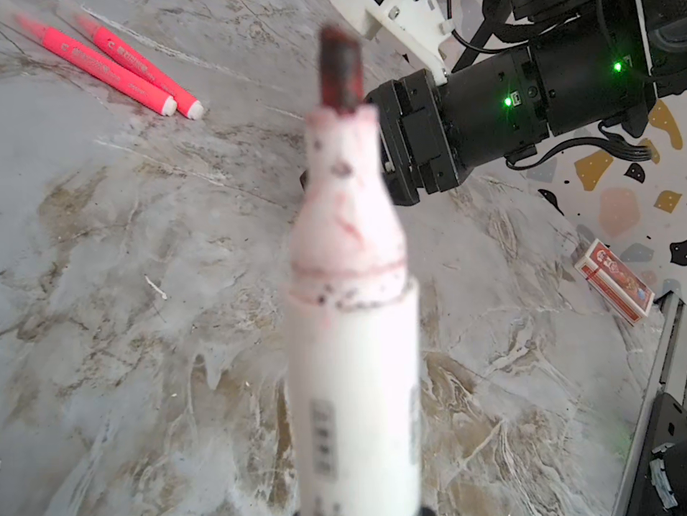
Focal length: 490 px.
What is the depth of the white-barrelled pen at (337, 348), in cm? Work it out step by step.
True span ≈ 1.4 cm
Endpoints: (287, 350), (417, 347)
Span in the image = √((417 - 287)² + (350 - 347)²) = 130 px
Distance from the camera = focal length × true span / span in the image = 490 × 1.4 / 130 = 5.3 cm
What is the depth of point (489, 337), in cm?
40.9
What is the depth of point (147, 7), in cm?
45.3
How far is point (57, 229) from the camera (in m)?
0.28
